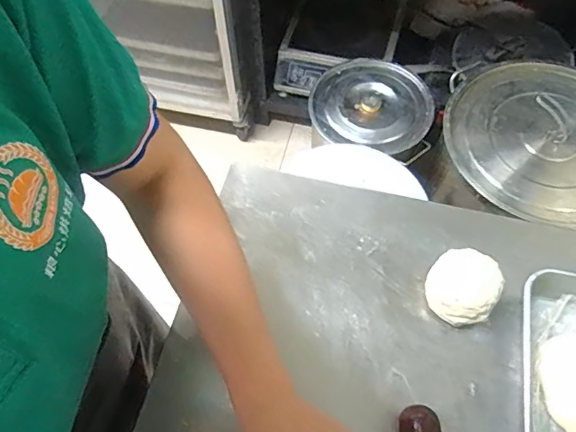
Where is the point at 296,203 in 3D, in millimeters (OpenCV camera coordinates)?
(11, -17, 622)

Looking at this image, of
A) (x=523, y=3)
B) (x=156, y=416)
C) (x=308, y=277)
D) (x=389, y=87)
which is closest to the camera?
(x=156, y=416)

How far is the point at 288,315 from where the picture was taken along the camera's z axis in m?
0.555

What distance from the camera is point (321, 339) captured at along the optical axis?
542 mm

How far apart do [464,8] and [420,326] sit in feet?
4.534

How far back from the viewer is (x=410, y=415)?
1.560 feet

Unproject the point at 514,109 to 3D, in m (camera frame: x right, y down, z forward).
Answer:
(0.542, -0.255, 1.184)

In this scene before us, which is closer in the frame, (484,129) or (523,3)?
(484,129)

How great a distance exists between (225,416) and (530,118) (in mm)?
1020

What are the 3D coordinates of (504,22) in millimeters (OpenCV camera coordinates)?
(677, -606, 1550)

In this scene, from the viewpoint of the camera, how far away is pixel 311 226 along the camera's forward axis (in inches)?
23.86

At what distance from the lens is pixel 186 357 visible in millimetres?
517

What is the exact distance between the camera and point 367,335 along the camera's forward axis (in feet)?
1.769

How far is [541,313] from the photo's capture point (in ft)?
1.767

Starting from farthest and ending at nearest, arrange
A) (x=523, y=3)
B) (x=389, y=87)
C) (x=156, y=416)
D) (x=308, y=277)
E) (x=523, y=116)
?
(x=523, y=3) → (x=389, y=87) → (x=523, y=116) → (x=308, y=277) → (x=156, y=416)

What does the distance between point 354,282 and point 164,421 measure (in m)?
0.255

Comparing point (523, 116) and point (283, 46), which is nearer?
point (523, 116)

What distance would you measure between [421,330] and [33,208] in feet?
1.400

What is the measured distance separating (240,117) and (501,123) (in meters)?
0.800

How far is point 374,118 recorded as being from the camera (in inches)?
50.32

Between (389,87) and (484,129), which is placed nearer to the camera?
(484,129)

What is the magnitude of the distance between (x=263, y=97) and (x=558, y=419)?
135.7cm

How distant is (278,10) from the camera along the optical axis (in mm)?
1495
